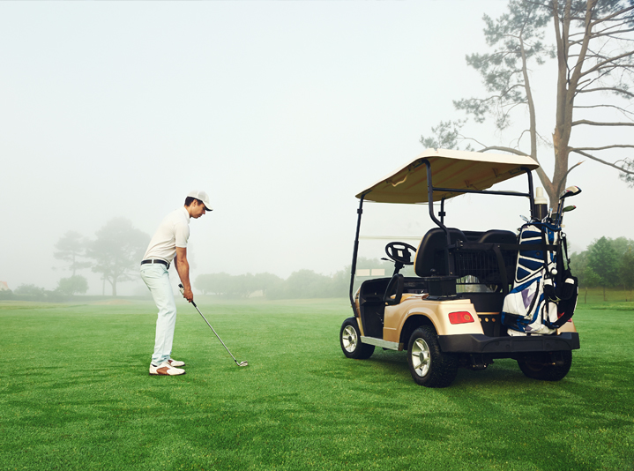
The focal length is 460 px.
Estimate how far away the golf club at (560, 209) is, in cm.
424.2
